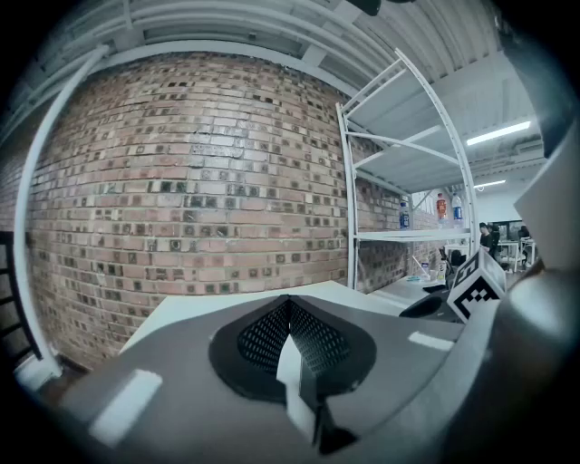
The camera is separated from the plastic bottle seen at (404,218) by 836 mm.
